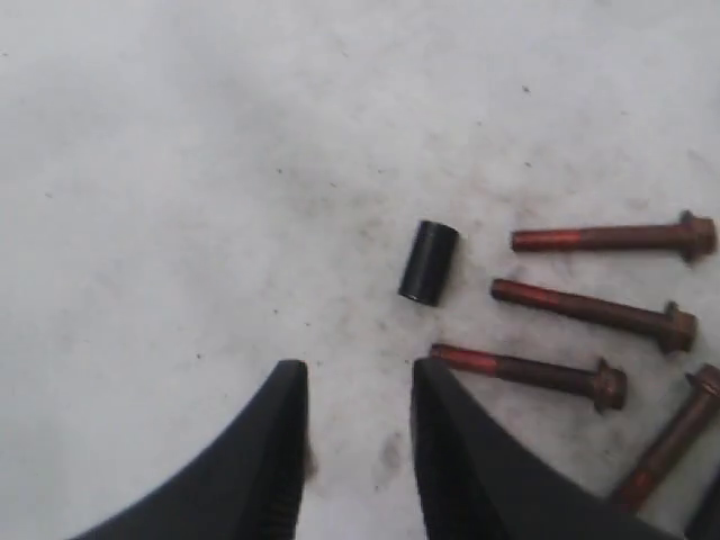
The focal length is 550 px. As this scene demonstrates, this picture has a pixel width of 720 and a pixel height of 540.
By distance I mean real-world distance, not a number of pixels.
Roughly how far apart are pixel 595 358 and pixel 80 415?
0.23 m

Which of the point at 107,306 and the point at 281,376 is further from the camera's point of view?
the point at 107,306

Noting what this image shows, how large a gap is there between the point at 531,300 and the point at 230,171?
152 millimetres

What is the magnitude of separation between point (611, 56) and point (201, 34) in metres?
0.20

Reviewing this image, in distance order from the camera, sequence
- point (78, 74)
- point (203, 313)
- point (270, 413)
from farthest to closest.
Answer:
point (78, 74), point (203, 313), point (270, 413)

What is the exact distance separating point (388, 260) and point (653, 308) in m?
0.11

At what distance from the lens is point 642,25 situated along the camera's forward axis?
0.24 meters

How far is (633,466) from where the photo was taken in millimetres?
211

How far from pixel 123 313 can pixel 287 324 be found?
0.276 ft

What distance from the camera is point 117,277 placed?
0.27 metres

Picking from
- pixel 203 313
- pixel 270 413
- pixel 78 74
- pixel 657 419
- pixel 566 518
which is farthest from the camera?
pixel 78 74

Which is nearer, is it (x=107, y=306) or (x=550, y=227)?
(x=550, y=227)

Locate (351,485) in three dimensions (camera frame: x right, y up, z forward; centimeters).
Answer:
(-0.4, -10.1, 23.3)

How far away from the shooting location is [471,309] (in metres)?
0.23

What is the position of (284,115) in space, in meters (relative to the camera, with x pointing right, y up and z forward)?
(-0.037, 0.063, 0.268)

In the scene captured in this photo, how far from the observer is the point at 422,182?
248mm

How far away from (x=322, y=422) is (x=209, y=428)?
5.3 centimetres

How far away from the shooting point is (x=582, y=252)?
22.8cm

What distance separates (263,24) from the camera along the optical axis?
278 mm

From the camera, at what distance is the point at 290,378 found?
0.10 metres

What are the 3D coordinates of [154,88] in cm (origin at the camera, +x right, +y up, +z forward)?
(-10.6, 8.0, 28.6)

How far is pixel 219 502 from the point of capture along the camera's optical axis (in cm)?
6.7
